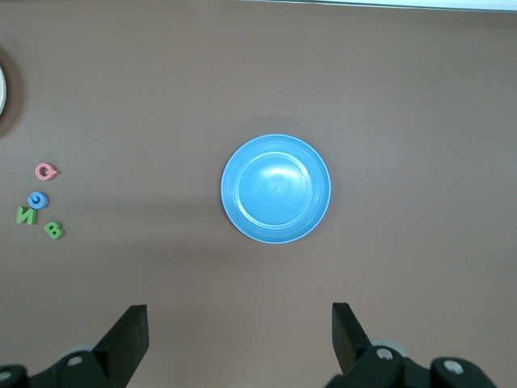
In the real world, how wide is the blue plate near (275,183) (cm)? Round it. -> 20 cm
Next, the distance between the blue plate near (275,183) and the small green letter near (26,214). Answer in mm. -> 478 mm
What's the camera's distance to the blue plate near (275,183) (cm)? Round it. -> 58 cm
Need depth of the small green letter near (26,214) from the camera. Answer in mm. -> 589 mm
